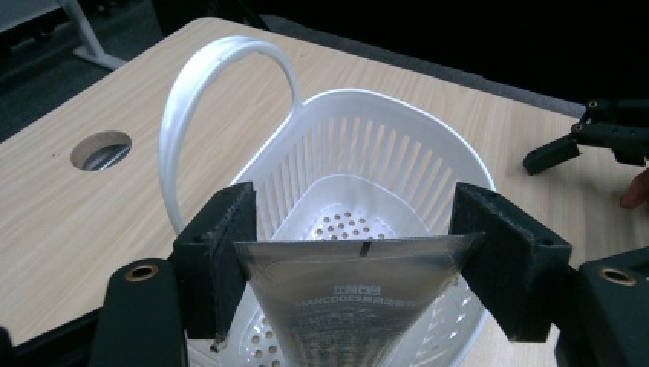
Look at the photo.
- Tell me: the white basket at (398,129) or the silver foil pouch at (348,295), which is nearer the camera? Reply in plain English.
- The white basket at (398,129) and the silver foil pouch at (348,295) differ in depth, and the closer of them is the silver foil pouch.
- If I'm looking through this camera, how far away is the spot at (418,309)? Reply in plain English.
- The distance between the lens and the spot at (418,309) is 8.4 cm.
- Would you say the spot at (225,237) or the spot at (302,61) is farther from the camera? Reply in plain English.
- Out of the spot at (225,237) and the spot at (302,61), the one further from the camera is the spot at (302,61).
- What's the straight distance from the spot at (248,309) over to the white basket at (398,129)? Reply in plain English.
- The segment joining the spot at (248,309) and the white basket at (398,129) has a length of 14.3 cm.
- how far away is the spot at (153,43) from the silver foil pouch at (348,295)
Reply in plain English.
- The segment joining the silver foil pouch at (348,295) and the spot at (153,43) has a length of 194.0 cm.
